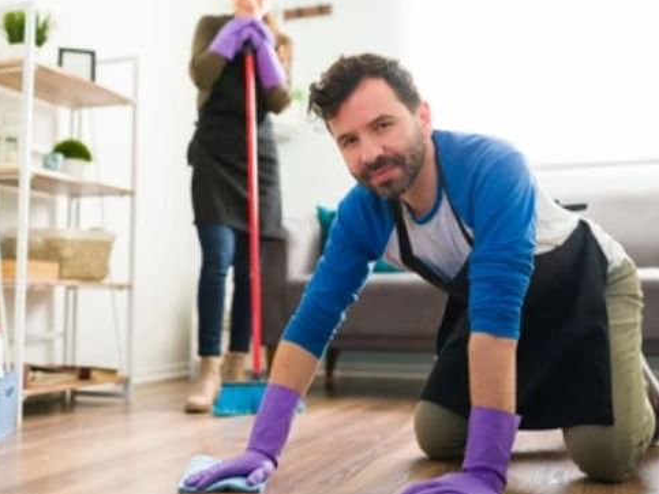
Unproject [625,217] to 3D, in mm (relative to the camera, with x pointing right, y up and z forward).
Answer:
(1050, 104, 3026)

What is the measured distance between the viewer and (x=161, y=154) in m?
3.33

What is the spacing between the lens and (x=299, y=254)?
2846 millimetres

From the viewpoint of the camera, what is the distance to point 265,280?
9.04 ft

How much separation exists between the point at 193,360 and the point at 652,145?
197 centimetres

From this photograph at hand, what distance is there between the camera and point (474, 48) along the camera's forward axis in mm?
3456

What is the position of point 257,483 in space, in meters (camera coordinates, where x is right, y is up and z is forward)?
(-0.11, -0.35, 1.24)

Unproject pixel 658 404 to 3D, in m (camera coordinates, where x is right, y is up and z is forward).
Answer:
(0.65, -0.31, 1.68)

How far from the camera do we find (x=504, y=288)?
1.15 metres

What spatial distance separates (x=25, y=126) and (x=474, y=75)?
6.51 ft

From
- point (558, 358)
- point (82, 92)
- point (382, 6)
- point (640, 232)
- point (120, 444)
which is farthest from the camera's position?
point (382, 6)

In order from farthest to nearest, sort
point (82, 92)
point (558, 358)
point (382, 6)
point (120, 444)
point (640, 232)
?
point (382, 6), point (640, 232), point (82, 92), point (120, 444), point (558, 358)

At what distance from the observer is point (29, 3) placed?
2.06 meters

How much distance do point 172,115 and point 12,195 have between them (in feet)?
3.61

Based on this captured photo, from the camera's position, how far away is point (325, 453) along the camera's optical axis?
64.3 inches

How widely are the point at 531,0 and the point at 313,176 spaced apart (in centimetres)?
113

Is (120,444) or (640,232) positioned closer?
(120,444)

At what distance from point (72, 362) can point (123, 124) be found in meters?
0.88

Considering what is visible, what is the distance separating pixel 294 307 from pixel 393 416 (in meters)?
0.64

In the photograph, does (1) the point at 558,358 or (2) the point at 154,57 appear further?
(2) the point at 154,57

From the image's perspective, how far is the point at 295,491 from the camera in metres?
1.28

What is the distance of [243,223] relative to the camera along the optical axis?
2.45 metres
